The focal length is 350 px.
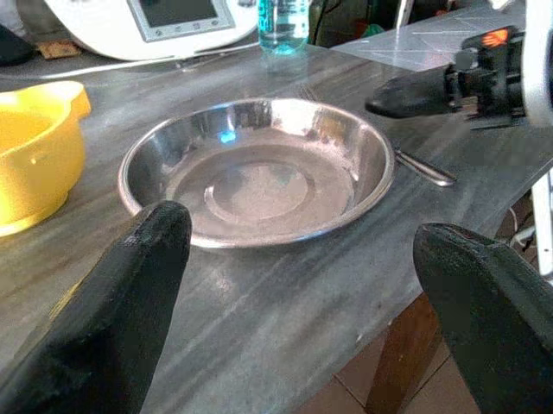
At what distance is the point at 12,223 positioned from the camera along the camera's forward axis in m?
0.200

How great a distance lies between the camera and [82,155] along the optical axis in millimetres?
221

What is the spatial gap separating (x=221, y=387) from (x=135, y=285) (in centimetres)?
9.1

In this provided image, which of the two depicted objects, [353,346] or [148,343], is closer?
[148,343]

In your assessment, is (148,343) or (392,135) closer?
(148,343)

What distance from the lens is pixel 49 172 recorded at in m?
0.193

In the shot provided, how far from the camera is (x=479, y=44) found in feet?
0.699

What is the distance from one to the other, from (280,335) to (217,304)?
34 millimetres

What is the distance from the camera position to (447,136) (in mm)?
287

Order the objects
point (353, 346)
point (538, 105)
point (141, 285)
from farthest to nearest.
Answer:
point (538, 105), point (353, 346), point (141, 285)

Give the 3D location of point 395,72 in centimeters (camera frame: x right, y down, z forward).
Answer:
(13.8, -16.3, 41.8)

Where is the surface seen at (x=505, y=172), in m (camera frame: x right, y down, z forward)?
(0.159, -0.026, 0.246)

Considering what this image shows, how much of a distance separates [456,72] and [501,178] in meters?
0.079

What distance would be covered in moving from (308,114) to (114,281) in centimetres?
22.4

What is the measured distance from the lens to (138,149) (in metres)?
0.217

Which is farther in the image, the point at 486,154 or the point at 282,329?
the point at 486,154

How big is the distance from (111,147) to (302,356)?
23.0 centimetres

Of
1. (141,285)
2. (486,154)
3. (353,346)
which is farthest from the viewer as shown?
(486,154)

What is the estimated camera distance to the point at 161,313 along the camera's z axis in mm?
79

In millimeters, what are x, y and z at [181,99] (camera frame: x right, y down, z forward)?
(-104, -114, 367)

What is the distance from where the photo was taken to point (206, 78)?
1.358 feet

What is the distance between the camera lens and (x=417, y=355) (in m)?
0.505
